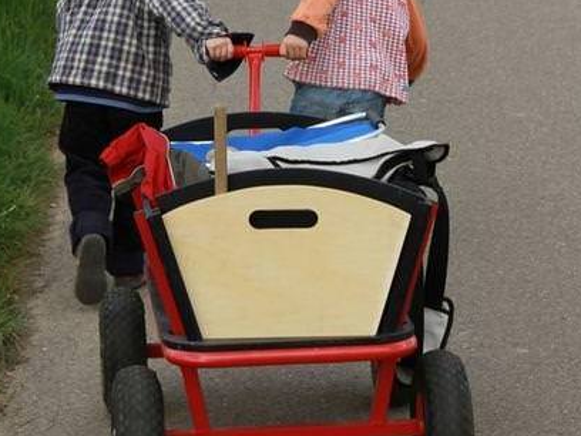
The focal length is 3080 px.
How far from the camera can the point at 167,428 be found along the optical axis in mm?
8036

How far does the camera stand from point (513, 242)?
10.5 metres

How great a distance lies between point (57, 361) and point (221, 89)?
16.4 feet

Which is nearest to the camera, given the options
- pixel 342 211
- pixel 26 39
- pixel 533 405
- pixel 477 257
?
pixel 342 211

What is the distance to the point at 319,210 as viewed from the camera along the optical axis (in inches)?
271

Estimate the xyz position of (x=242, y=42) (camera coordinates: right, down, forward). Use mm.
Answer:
(-130, -479, 8377)

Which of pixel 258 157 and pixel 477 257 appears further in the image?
pixel 477 257

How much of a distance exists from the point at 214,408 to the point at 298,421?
0.86ft

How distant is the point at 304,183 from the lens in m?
6.85

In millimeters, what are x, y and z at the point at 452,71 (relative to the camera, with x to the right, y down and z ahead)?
(744, -672, 14160)

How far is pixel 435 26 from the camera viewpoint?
15.5 metres

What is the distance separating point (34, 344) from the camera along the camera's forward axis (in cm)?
899

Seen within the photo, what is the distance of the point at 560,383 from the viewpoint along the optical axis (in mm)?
8518

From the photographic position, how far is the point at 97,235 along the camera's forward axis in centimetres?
922

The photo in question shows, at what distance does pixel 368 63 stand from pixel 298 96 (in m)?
0.28

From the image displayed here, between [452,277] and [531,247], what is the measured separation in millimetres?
559

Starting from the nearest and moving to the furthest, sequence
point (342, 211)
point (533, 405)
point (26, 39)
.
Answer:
1. point (342, 211)
2. point (533, 405)
3. point (26, 39)

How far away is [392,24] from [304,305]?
1.94m

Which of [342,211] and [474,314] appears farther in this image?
[474,314]

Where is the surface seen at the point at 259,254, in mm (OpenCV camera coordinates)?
(-69, 82, 6926)

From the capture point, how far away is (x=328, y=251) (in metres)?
6.94

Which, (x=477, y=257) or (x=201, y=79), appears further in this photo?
(x=201, y=79)

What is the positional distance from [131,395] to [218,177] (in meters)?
0.58
